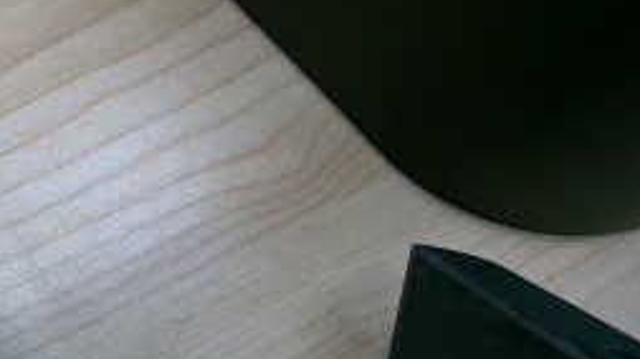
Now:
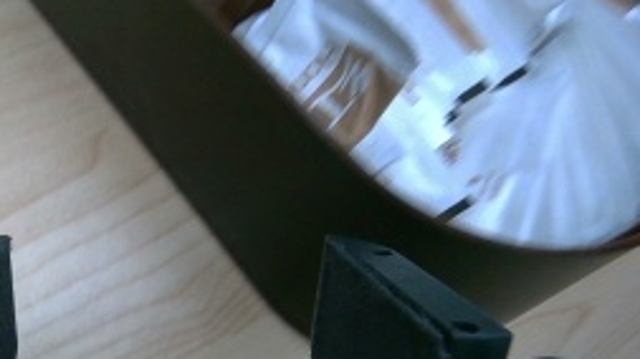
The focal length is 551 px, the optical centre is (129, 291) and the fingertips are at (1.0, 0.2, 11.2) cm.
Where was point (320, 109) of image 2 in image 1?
out of view
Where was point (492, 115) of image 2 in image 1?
out of view
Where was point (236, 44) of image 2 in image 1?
out of view
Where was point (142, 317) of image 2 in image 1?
[215, 178]
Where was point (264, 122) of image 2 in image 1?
out of view
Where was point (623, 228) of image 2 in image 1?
out of view
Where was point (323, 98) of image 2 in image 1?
out of view
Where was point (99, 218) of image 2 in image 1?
[148, 59]
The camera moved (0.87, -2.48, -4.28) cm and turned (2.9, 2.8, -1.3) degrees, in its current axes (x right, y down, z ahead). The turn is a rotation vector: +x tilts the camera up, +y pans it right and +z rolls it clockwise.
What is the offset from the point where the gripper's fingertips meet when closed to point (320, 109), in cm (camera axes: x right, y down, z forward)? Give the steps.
Same point in image 1: out of view, so can't triangulate
Depth ≈ 15.3 cm
Right of the camera = (x − centre x) × depth ÷ focal length = (320 − 129) × 15.3 ÷ 551 = 5.3 cm
Down from the camera = (y − centre y) × depth ÷ focal length = (109 − 291) × 15.3 ÷ 551 = -5.1 cm
Offset = (right, down, depth) − fingertips = (5.3, -5.1, 15.3) − (1.0, 0.2, 11.2) = (4.3, -5.3, 4.1) cm
Is that point where the fingertips would close? no
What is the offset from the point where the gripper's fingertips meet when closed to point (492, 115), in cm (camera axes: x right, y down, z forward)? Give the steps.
Same point in image 1: out of view, so can't triangulate
Depth ≈ 14.9 cm
Right of the camera = (x − centre x) × depth ÷ focal length = (492 − 129) × 14.9 ÷ 551 = 9.8 cm
Down from the camera = (y − centre y) × depth ÷ focal length = (115 − 291) × 14.9 ÷ 551 = -4.8 cm
Offset = (right, down, depth) − fingertips = (9.8, -4.8, 14.9) − (1.0, 0.2, 11.2) = (8.8, -5.0, 3.7) cm
Is that point where the fingertips would close? no
